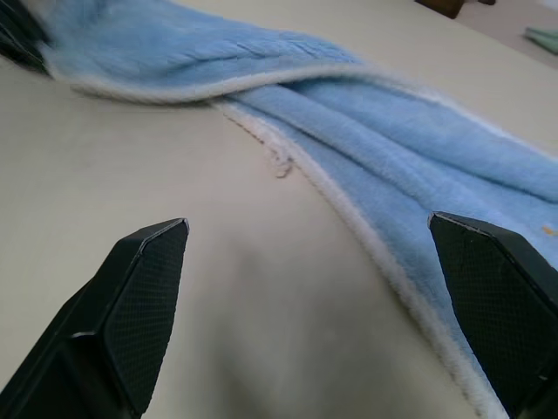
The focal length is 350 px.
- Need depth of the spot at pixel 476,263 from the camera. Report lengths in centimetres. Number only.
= 7.8
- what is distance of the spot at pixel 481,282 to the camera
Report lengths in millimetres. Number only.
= 76
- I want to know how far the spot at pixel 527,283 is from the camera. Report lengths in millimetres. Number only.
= 62
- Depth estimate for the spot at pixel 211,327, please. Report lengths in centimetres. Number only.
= 12.8
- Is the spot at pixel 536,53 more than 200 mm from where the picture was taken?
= yes
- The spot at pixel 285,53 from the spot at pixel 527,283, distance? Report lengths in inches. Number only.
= 7.7
